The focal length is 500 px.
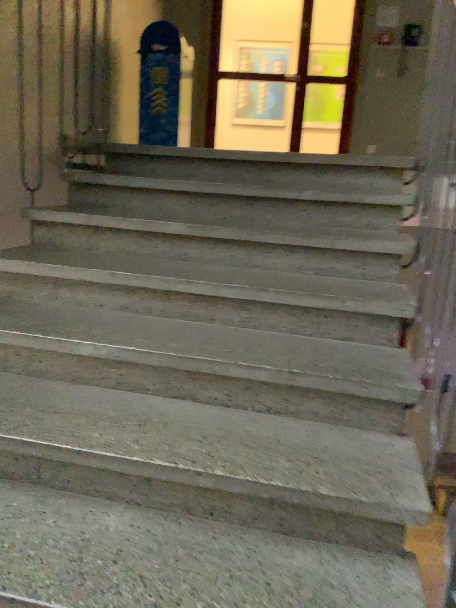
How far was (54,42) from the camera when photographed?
280cm

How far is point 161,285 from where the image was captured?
1774 mm

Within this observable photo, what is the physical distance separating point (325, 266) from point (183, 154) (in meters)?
1.17

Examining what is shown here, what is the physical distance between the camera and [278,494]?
1164 millimetres

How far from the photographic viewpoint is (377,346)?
1566 millimetres

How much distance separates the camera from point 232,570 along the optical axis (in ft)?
3.57

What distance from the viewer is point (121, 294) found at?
73.1 inches

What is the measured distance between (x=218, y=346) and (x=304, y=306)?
1.14 ft

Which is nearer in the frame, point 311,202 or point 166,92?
point 311,202

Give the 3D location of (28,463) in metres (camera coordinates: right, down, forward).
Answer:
(-0.53, 0.44, 1.34)

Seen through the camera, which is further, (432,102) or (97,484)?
(432,102)

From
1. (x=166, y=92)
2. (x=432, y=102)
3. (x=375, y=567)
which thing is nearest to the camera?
(x=375, y=567)

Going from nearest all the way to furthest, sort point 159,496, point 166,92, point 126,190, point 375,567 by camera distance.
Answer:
1. point 375,567
2. point 159,496
3. point 126,190
4. point 166,92

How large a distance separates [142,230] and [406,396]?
4.19ft

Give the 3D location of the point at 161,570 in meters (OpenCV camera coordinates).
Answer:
(-0.14, 0.58, 1.07)

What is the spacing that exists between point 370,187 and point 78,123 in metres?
2.10

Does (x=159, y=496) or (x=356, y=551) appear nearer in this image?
(x=356, y=551)

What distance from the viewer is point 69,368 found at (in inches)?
62.8

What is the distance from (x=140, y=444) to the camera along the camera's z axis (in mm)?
1275

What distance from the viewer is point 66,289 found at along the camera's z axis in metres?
1.91

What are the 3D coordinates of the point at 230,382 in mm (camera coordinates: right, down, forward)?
(10, 250, 1479)

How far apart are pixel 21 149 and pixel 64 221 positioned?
0.80 meters

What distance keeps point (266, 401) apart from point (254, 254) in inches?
26.8
